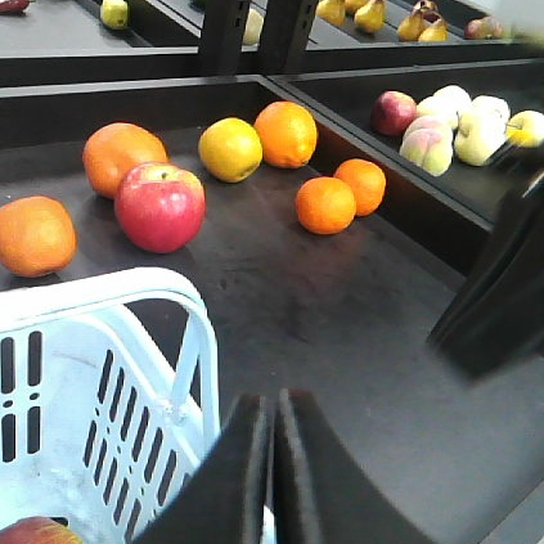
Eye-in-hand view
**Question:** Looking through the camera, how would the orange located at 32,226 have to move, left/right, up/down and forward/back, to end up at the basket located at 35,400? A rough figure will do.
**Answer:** Right: 6 centimeters, down: 13 centimeters, back: 15 centimeters

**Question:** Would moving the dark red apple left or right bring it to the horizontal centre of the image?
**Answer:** Left

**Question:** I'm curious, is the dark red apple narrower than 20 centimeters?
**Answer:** Yep

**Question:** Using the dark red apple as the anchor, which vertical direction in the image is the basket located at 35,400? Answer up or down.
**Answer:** Down

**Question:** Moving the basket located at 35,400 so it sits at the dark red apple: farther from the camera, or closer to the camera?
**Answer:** Farther

